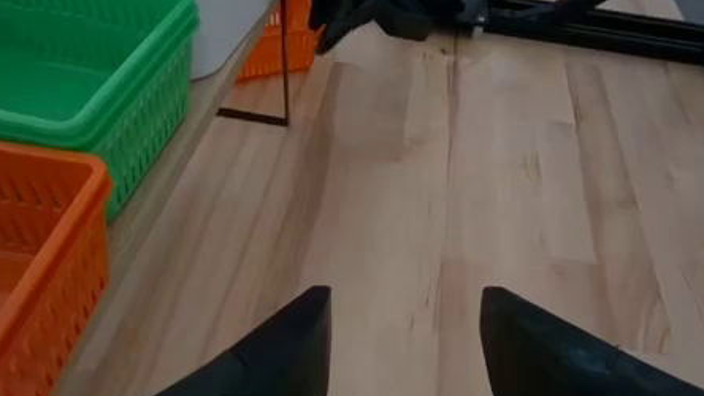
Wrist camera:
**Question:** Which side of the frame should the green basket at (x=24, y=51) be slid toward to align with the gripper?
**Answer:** Right.

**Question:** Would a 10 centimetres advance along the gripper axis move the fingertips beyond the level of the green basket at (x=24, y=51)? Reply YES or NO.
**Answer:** NO.

